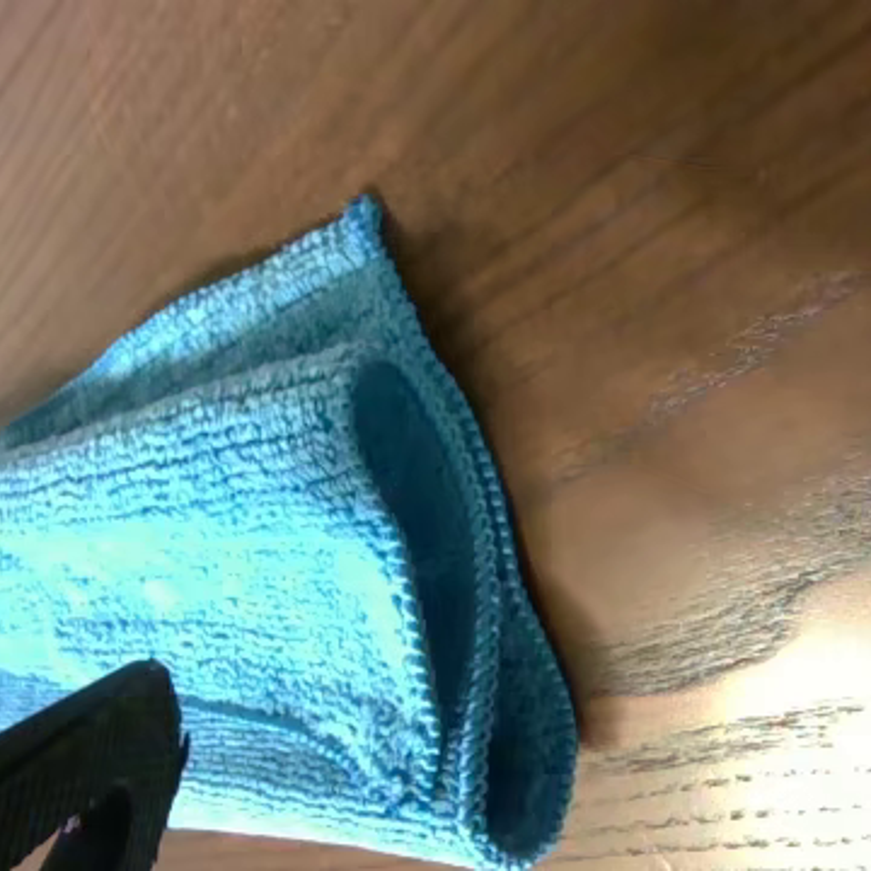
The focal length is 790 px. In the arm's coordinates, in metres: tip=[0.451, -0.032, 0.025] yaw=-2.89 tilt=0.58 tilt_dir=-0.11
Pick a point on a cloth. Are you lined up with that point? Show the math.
Cloth: at (231, 518)
Spot straight below the gripper: (660, 609)
Error right in the picture ≈ -0.070 m
Error up in the picture ≈ 0.009 m
Picture right, in the arm's axes = (cos(yaw), sin(yaw)) = (cos(-2.89), sin(-2.89)) = (-0.969, -0.249)
Picture up, in the arm's axes = (-sin(yaw), cos(yaw)) = (0.249, -0.969)
Move = error right × picture right + error up × picture up = -0.070 × (-0.969, -0.249) + 0.009 × (0.249, -0.969) = (0.070, 0.009) m
Goal = tip + move = (0.451, -0.032) + (0.070, 0.009) = (0.521, -0.023) m
Length of the move = √(0.070² + 0.009²) = 0.071 m
Lined up (within 0.02 m)? 0.071 ≥ 0.02, so no
